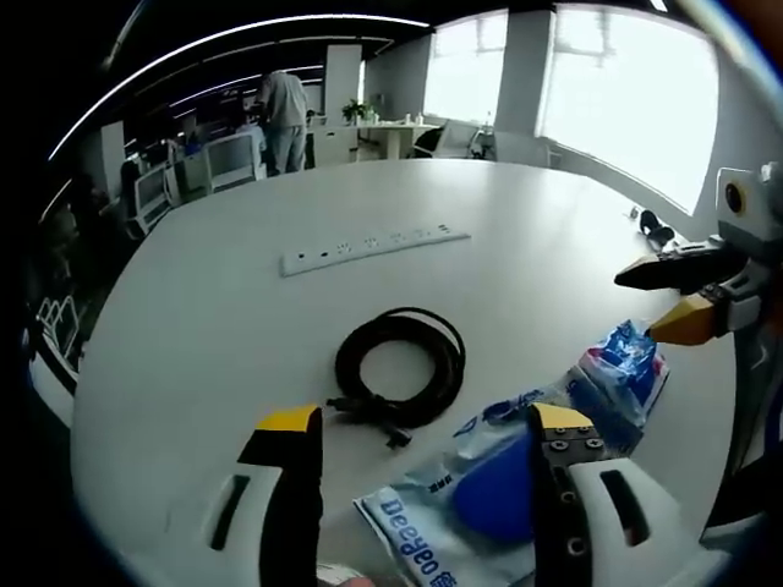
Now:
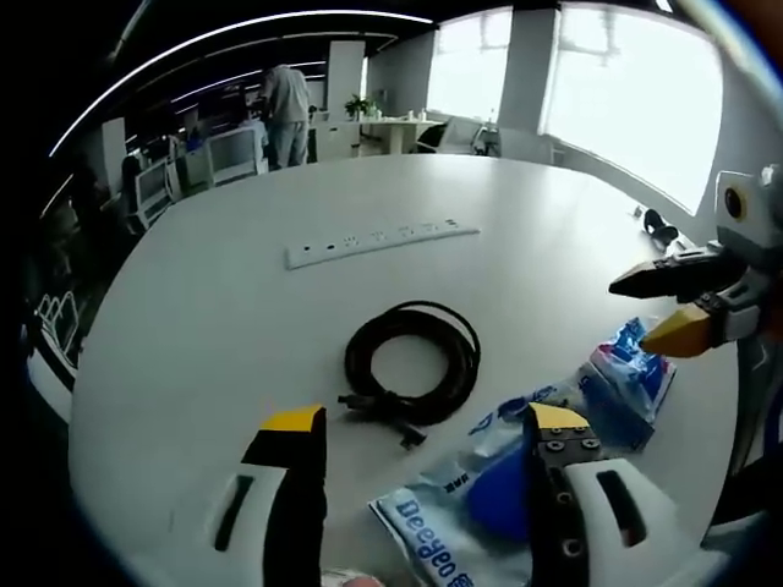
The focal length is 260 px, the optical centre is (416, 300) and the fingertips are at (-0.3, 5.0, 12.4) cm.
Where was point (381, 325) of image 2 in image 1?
[371, 331]
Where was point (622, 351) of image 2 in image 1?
[611, 354]
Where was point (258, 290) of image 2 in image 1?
[254, 297]
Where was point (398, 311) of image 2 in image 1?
[388, 317]
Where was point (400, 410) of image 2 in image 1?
[387, 413]
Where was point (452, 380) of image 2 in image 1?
[438, 384]
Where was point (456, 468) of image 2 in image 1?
[441, 470]
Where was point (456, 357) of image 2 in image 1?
[443, 362]
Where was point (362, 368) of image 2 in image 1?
[352, 373]
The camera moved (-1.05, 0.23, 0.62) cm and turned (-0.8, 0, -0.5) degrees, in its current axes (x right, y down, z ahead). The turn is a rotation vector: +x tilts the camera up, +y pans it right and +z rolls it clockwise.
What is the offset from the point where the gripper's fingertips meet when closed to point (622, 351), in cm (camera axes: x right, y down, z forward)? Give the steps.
In image 1: (611, 354)
Lens distortion: too large to triangulate
Depth by eye ≈ 21.2 cm
Right of the camera ≈ 22.2 cm
Down from the camera ≈ 5.5 cm
Offset = (right, down, depth) − fingertips = (22.2, 5.5, 21.2) − (-0.3, 5.0, 12.4) = (22.5, 0.5, 8.8) cm
Is that point where the fingertips would close? no
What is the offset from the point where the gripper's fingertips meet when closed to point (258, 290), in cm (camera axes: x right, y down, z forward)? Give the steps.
In image 1: (254, 297)
Lens distortion: too large to triangulate
Depth by eye ≈ 25.9 cm
Right of the camera ≈ -18.2 cm
Down from the camera ≈ -1.2 cm
Offset = (right, down, depth) − fingertips = (-18.2, -1.2, 25.9) − (-0.3, 5.0, 12.4) = (-17.9, -6.2, 13.5) cm
Is that point where the fingertips would close? no
